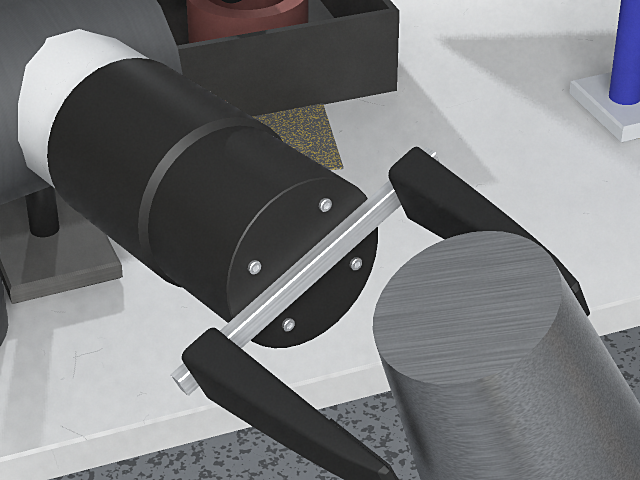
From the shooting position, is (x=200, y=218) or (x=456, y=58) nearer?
(x=200, y=218)

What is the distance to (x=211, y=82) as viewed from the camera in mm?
1223

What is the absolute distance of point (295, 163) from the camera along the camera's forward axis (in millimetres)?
547

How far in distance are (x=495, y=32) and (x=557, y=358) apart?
0.974 metres

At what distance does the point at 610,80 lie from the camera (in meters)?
1.272

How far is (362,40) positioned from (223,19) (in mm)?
124

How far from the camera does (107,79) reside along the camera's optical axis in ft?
2.003

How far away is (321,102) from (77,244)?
0.278 meters

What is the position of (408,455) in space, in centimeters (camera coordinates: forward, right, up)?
(192.5, 11.1, -26.9)

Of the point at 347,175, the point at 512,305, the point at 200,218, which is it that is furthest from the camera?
the point at 347,175

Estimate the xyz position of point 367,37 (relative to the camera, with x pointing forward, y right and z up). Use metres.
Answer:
(1.251, 0.039, 0.165)

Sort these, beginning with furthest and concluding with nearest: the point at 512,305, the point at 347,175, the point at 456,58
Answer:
the point at 456,58, the point at 347,175, the point at 512,305

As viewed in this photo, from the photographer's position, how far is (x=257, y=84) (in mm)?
1239

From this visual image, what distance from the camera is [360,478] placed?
0.478 metres

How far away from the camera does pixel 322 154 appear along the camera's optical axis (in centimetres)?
120.9

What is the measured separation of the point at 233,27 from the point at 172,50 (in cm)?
62.5

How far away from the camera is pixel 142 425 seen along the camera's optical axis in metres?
0.964

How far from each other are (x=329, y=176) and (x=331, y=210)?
13 mm

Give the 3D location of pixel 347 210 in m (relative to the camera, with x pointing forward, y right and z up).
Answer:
(0.552, 0.010, 0.011)

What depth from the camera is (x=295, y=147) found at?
3.994 ft

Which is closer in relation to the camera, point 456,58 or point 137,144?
point 137,144

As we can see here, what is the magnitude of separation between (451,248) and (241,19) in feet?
2.814

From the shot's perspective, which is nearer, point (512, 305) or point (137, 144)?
point (512, 305)
